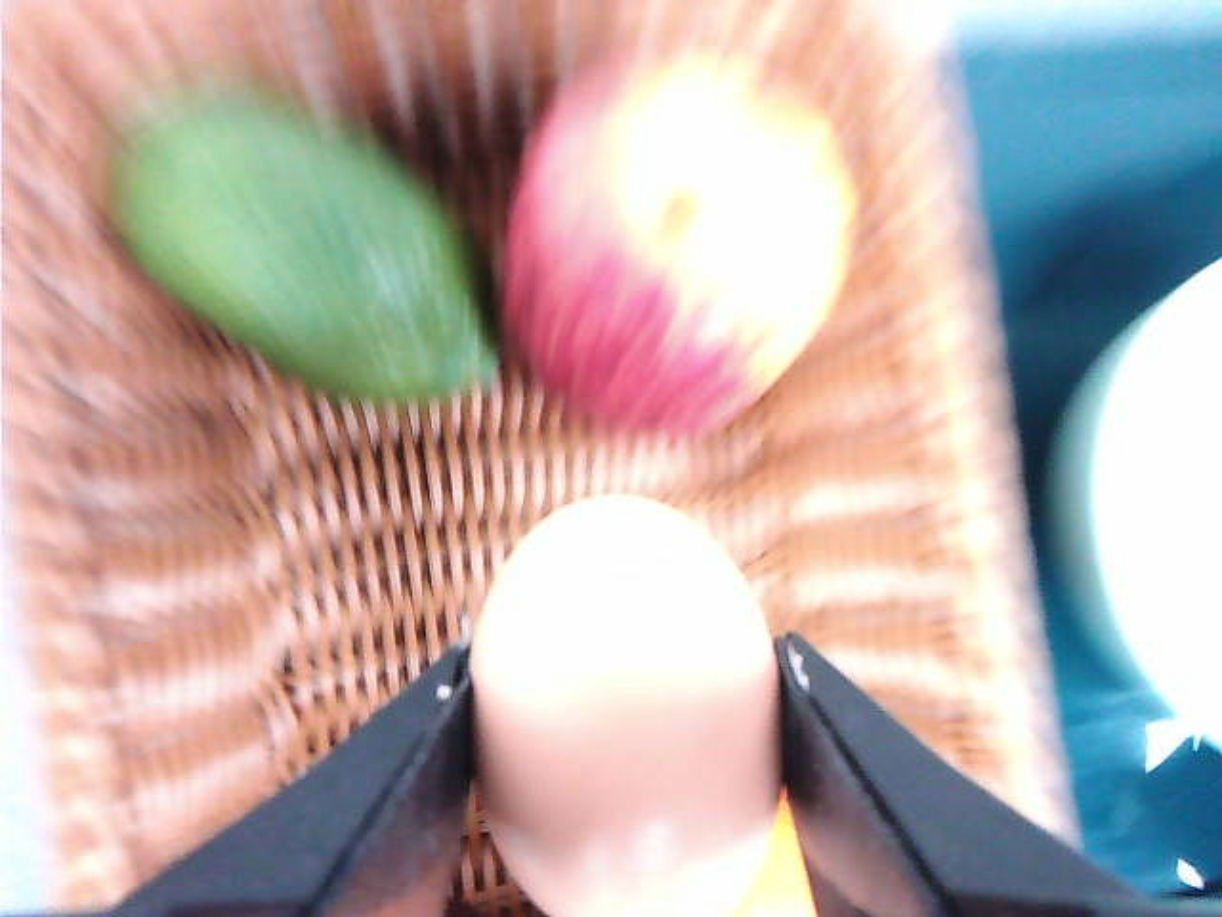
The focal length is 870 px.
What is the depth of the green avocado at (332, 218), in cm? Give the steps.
Real size ~ 4.9 cm
Endpoints: (249, 345), (379, 149)
Apparent size = sqrt((379 - 249)**2 + (345 - 149)**2) = 235 px
Depth = focal length * real size / apparent size = 870 * 4.9 / 235 = 18.1 cm
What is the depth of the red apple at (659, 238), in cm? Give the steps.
Real size ~ 7.0 cm
Endpoints: (510, 215), (844, 268)
Apparent size = sqrt((844 - 510)**2 + (268 - 215)**2) = 338 px
Depth = focal length * real size / apparent size = 870 * 7.0 / 338 = 18.0 cm
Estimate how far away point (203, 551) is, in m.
0.194
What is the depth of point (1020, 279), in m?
0.264
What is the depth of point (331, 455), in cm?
22.0
